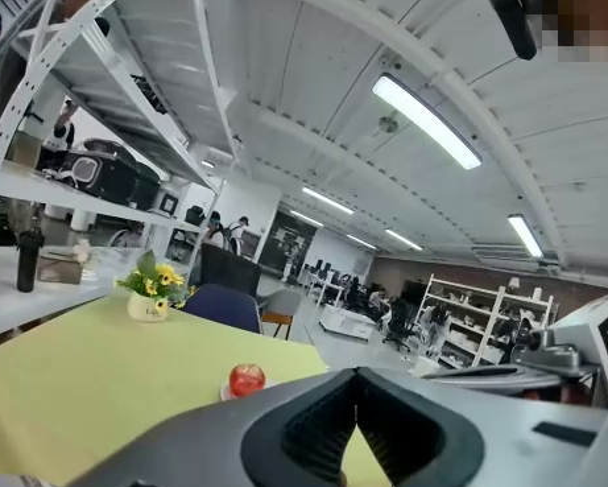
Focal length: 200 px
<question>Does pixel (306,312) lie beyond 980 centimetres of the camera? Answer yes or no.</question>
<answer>No</answer>
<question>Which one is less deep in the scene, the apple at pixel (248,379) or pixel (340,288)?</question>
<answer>The apple at pixel (248,379)</answer>
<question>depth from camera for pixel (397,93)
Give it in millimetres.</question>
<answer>1273 millimetres</answer>
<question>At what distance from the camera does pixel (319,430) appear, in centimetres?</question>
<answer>6.2 centimetres</answer>
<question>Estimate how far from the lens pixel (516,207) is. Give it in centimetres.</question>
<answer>183.5 centimetres</answer>
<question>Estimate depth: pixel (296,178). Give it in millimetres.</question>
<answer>4932 millimetres</answer>
